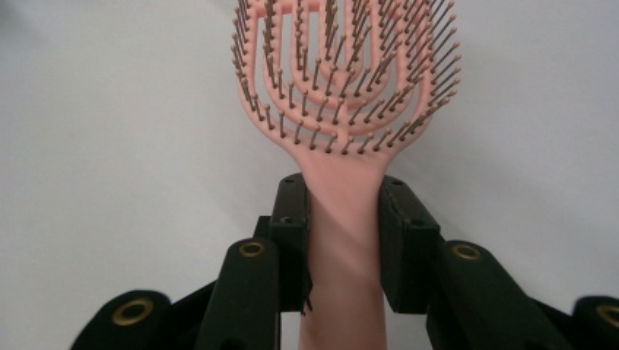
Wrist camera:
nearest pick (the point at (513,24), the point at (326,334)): The point at (326,334)
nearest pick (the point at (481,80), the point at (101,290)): The point at (101,290)
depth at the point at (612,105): 16.6 cm
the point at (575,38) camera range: 18.6 cm
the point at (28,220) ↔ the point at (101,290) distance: 6.5 cm
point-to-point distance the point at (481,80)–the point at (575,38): 6.4 cm
